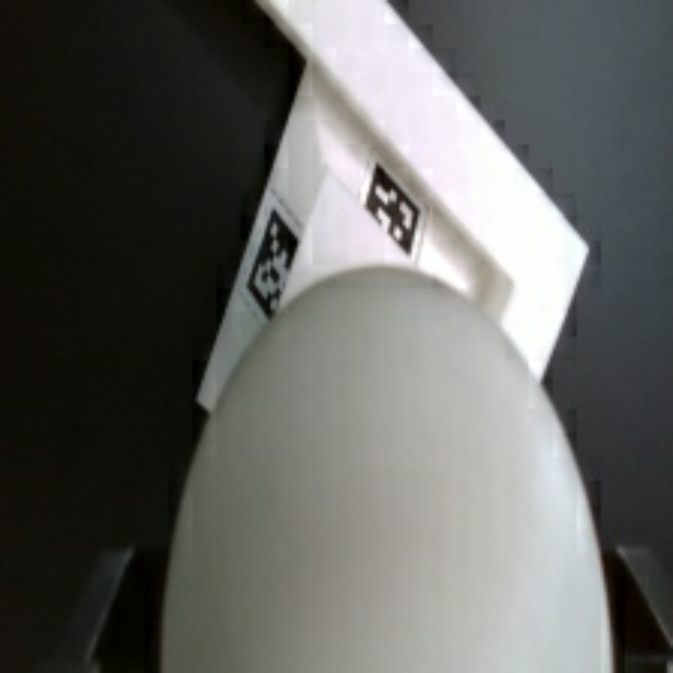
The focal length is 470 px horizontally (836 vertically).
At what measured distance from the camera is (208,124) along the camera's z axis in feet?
0.607

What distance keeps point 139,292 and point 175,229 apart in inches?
0.81

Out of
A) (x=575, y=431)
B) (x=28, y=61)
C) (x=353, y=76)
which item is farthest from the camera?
(x=575, y=431)

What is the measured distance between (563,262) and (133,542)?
0.182 m

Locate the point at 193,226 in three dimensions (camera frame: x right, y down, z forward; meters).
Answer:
(-0.059, -0.023, 0.189)

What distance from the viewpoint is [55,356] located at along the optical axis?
0.627 feet

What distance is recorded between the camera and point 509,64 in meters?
0.190

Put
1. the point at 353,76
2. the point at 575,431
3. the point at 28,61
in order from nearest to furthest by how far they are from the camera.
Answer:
the point at 353,76 → the point at 28,61 → the point at 575,431

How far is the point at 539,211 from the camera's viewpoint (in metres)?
0.169

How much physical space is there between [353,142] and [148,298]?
8.9cm

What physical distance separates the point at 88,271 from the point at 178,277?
3.5 centimetres

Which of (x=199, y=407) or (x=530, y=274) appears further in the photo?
(x=199, y=407)

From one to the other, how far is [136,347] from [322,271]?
3.92 inches

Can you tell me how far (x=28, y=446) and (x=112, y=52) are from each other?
0.316ft

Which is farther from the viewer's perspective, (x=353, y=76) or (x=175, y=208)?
(x=175, y=208)

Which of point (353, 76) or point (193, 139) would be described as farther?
point (193, 139)

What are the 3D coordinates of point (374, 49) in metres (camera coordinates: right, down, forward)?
(0.011, -0.052, 0.157)

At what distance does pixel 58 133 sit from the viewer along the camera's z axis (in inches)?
7.16

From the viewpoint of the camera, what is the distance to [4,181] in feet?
0.599

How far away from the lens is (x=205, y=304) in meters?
0.193

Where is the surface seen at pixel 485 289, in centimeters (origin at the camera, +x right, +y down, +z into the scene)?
(5.6, -0.9, 18.5)

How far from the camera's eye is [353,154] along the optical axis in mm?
176

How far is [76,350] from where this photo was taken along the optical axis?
19.1 centimetres
